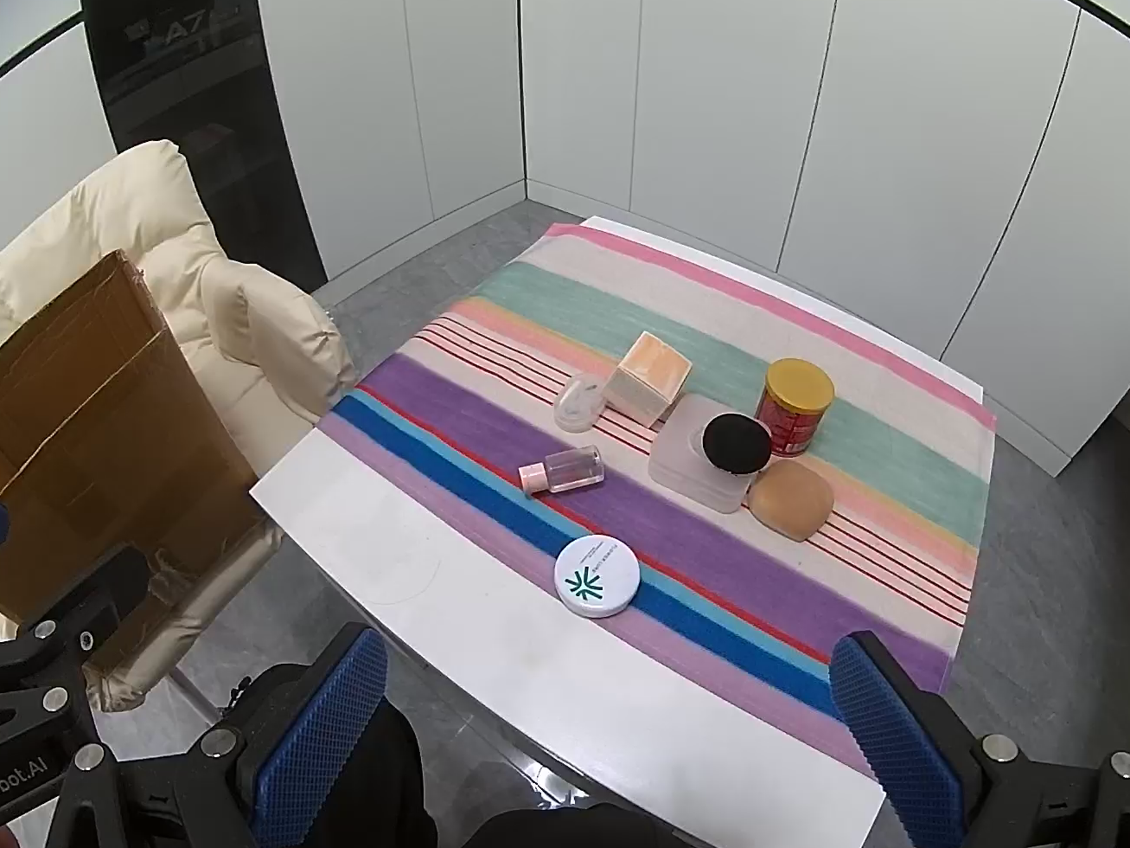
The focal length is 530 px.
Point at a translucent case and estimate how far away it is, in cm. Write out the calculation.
Location: (690, 460)
Edges: (660, 429), (755, 474)
Span in the image = √((755 − 660)² + (474 − 429)²) = 105 px
Actual span ≈ 8.0 cm
Depth = focal length × actual span ÷ span in the image = 530 × 8.0 ÷ 105 = 40.4 cm
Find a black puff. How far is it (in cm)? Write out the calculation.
Location: (737, 443)
Edges: (704, 431), (770, 457)
Span in the image = √((770 − 704)² + (457 − 431)²) = 71 px
Actual span ≈ 5.3 cm
Depth = focal length × actual span ÷ span in the image = 530 × 5.3 ÷ 71 = 39.6 cm
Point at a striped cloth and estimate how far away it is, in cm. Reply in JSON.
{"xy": [863, 469], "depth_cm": 42.1}
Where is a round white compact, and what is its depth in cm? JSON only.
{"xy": [596, 577], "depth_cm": 34.3}
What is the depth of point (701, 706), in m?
0.31
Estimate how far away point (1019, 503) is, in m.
0.95
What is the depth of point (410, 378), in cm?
46.6
